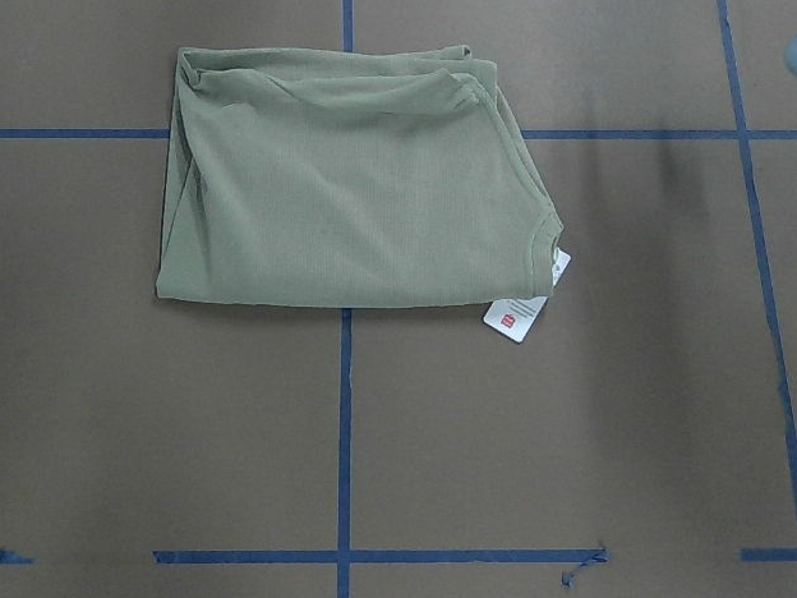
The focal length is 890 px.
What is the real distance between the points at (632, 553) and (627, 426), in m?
0.11
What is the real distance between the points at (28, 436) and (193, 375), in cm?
15.2
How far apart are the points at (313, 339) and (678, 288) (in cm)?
34.9
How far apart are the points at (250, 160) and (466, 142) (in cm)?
21.3
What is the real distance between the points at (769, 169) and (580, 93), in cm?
20.1
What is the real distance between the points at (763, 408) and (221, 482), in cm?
48.7
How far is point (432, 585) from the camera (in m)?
0.75
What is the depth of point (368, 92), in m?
0.87
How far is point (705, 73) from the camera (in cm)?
93.1
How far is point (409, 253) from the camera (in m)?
0.83
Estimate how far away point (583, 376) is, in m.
0.82
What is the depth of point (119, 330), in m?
0.82
